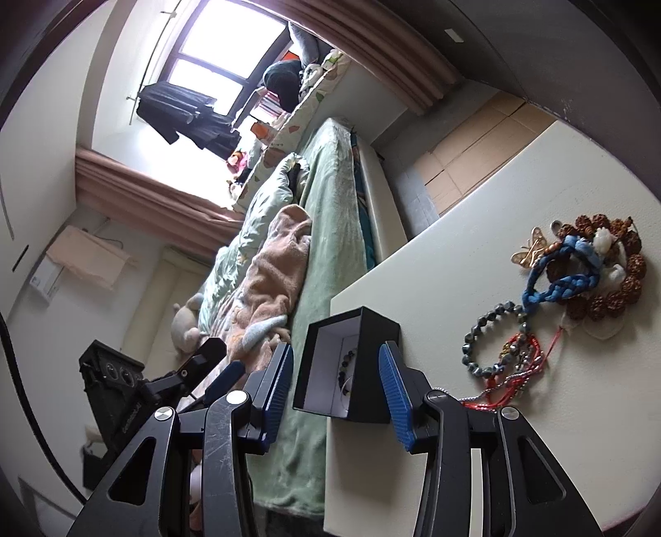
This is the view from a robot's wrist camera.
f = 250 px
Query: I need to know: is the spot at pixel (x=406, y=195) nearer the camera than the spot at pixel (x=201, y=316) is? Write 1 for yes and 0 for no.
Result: 1
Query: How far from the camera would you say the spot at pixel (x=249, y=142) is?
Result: 218.6 cm
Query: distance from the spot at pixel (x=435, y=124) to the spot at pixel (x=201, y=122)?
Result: 185.7 cm
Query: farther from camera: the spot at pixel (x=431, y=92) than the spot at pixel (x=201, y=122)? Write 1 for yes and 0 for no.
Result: 0
